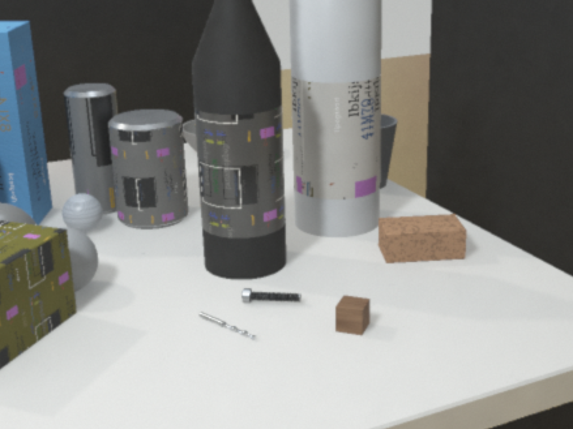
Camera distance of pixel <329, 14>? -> Maybe 77.7 cm.
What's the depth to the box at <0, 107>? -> 84.6 cm, roughly.
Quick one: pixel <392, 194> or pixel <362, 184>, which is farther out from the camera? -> Pixel <392, 194> is deeper.
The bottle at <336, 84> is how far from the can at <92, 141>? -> ~27.1 cm
